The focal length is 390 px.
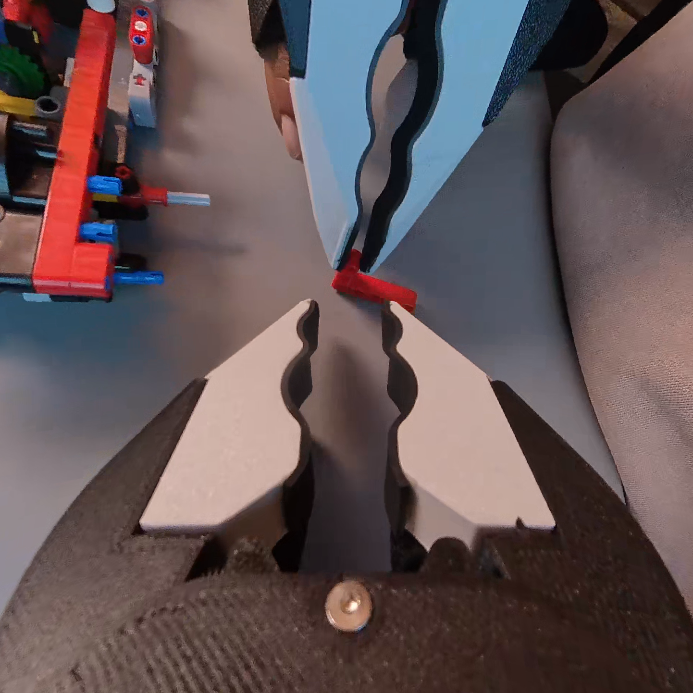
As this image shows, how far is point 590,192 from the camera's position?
0.200 meters

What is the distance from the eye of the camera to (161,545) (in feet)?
0.202

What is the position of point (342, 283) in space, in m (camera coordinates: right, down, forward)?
(-0.002, -0.027, 0.168)

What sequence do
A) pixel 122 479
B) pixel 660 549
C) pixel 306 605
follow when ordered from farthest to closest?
1. pixel 660 549
2. pixel 122 479
3. pixel 306 605

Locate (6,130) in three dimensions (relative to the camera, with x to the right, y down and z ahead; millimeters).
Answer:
(-88, -56, 101)

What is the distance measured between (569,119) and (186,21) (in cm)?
21.4

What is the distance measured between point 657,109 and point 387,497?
213 millimetres

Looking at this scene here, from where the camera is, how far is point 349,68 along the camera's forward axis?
108 millimetres

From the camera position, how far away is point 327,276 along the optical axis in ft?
0.574

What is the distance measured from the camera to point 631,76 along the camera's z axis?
190mm

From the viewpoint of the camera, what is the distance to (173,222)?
0.534 ft

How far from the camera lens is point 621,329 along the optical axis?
176mm

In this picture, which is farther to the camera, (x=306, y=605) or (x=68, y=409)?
(x=68, y=409)

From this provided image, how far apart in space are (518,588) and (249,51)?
25.0 cm

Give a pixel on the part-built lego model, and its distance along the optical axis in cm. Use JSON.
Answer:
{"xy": [75, 159], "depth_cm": 11.2}

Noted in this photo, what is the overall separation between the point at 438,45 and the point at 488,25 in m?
0.016

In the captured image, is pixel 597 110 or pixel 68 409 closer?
pixel 68 409

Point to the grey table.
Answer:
(215, 354)

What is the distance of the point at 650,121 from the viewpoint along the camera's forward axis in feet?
0.585
